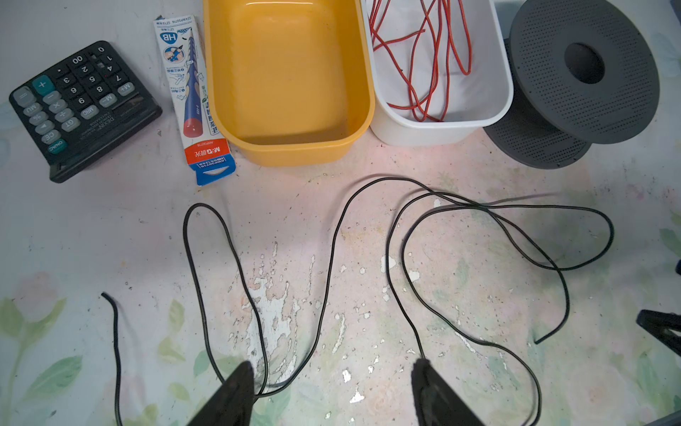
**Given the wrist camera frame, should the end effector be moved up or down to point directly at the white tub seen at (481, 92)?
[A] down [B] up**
B

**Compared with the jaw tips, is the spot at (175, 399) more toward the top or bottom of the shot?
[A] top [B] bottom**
B

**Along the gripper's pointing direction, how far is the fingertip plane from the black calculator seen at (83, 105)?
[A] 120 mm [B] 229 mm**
B

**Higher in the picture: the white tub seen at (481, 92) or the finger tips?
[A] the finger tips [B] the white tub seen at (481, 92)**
B

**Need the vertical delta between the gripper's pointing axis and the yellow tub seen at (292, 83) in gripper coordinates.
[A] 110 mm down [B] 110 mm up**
B

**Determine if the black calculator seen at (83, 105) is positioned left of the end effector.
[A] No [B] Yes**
B

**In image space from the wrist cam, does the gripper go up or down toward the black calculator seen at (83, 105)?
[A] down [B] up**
B

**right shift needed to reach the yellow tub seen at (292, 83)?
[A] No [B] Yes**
A

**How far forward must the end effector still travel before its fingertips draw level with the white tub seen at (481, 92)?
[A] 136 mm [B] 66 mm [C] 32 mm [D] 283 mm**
D

